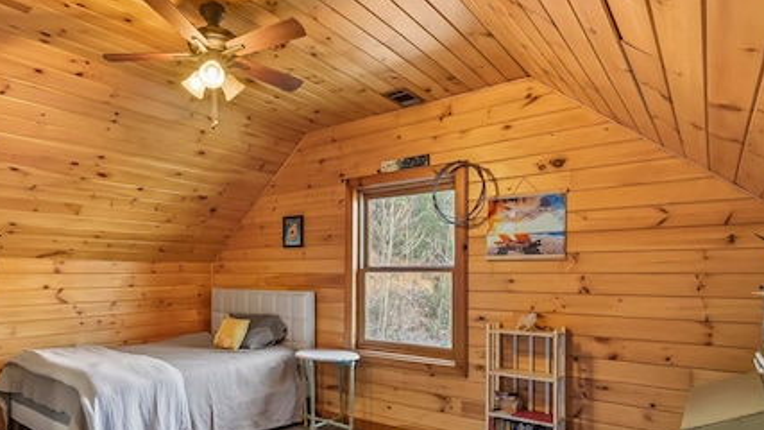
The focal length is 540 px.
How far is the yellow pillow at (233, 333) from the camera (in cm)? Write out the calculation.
Opposite edges: (236, 317), (226, 350)
Actual span: about 29.8 cm
Apparent span = sqrt((236 - 226)^2 + (350 - 317)^2) = 34 px
Distance = focal length * actual span / apparent span = 540 * 29.8 / 34 = 473.3 cm
